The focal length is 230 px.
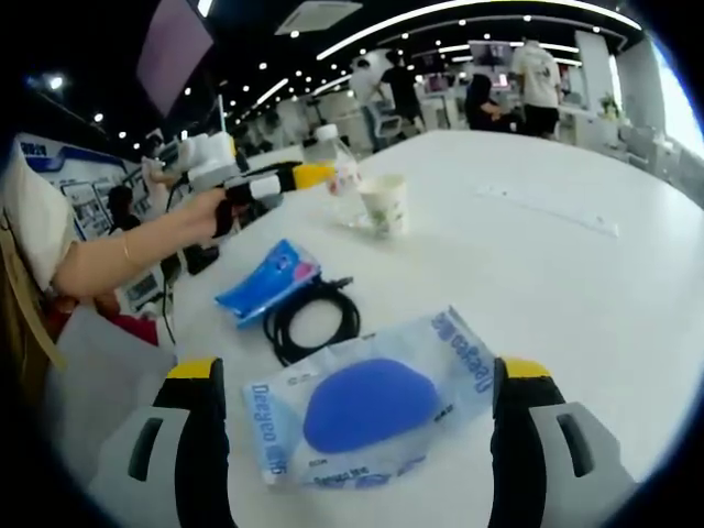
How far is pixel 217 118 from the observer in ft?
1.65

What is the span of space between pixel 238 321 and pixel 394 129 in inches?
121.21

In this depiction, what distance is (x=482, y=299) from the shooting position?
213mm

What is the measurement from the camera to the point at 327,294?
10.97 inches

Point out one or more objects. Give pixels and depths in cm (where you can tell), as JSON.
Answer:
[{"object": "black cable", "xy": [314, 319]}, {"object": "white table", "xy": [572, 275]}, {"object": "blue bag", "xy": [369, 409], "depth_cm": 15.4}]

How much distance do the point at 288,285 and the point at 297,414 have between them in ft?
0.52

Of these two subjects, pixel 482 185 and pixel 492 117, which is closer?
pixel 482 185

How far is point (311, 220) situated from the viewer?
478 millimetres

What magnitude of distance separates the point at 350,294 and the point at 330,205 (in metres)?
0.29

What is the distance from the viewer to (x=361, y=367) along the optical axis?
0.608 ft

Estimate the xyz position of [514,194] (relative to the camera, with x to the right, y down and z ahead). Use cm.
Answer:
(28.8, -12.0, 34.5)

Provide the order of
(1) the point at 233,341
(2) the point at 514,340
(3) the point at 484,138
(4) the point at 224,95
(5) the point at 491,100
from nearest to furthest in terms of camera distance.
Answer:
(2) the point at 514,340
(1) the point at 233,341
(3) the point at 484,138
(5) the point at 491,100
(4) the point at 224,95

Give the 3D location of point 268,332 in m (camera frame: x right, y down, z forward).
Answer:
(-0.098, 0.082, 0.240)

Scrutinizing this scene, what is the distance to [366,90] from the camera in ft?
9.02

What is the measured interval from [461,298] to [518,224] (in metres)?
0.17

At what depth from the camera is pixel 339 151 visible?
0.33 metres

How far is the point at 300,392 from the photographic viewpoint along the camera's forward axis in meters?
0.18

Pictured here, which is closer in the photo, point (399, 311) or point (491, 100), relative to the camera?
point (399, 311)
